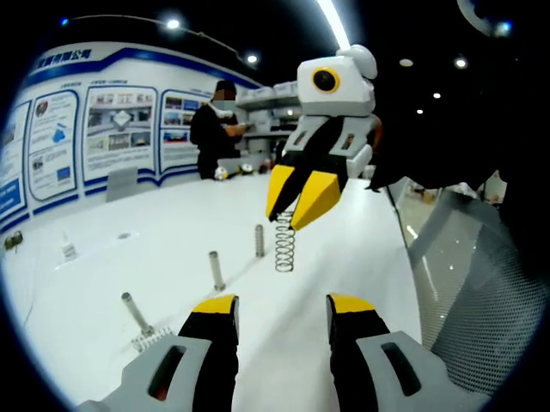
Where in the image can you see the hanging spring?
[284, 245]

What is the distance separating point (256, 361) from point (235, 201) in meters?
0.587

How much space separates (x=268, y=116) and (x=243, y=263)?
3325mm

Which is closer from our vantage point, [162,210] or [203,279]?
[203,279]

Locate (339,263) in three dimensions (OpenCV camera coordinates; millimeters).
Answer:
(103, 92, 292)

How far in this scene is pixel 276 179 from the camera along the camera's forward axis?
0.148 meters

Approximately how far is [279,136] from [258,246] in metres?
2.300

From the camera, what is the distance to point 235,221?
18.70 inches

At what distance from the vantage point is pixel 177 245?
33.1cm

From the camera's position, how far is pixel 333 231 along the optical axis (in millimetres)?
424

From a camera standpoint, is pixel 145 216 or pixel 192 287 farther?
pixel 145 216

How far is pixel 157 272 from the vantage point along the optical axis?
0.783 feet

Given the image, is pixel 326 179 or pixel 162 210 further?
pixel 162 210

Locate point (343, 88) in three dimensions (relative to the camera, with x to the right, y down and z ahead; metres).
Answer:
(0.059, -0.112, 0.132)

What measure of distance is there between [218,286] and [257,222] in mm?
259

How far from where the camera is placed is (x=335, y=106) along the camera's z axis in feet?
0.502

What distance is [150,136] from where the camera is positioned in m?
1.644

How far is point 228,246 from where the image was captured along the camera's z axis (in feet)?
1.120
